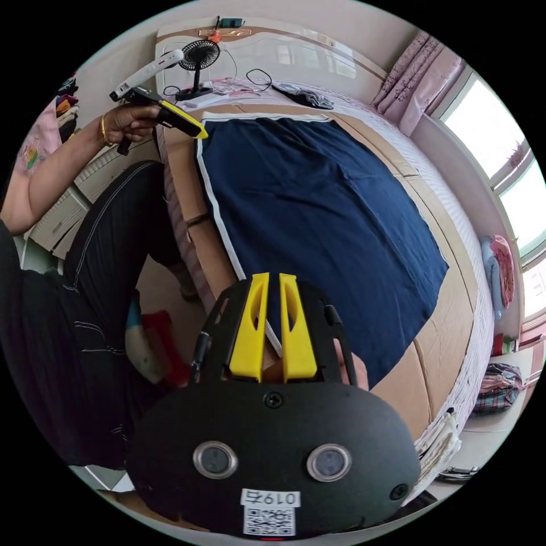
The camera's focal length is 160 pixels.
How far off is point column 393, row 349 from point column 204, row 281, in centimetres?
40.0 cm.

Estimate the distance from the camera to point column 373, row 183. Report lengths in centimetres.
41.4 cm.

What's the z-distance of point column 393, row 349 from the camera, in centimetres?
25.9 cm.

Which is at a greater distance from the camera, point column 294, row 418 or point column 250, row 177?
Point column 250, row 177.

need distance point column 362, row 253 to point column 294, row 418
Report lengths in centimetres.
34.1 cm.

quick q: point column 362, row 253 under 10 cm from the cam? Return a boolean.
False

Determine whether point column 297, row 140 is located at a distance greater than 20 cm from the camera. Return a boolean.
True

